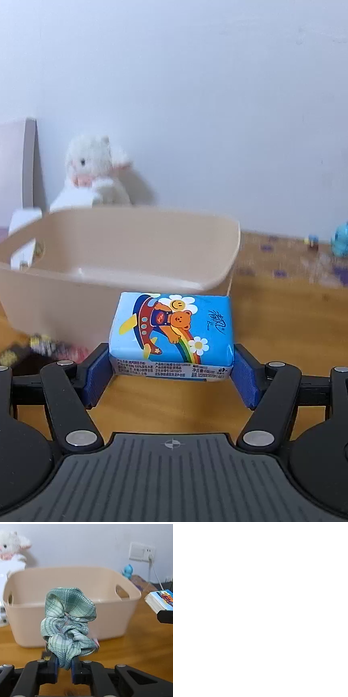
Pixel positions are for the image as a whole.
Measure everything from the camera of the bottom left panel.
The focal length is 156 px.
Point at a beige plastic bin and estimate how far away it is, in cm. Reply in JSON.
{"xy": [106, 614], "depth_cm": 29.8}
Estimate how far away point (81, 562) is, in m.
0.695
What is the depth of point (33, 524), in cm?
55.7
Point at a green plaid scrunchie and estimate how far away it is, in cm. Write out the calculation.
Location: (68, 623)
Endpoints: (40, 630), (88, 626)
Apparent size = sqrt((88 - 40)**2 + (630 - 626)**2) = 48 px
Physical size ~ 4.9 cm
Depth = focal length * physical size / apparent size = 156 * 4.9 / 48 = 15.9 cm
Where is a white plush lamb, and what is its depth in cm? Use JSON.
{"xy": [9, 550], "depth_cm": 50.3}
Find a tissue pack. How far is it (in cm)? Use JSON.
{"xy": [164, 601], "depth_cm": 20.8}
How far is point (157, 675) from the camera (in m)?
0.276
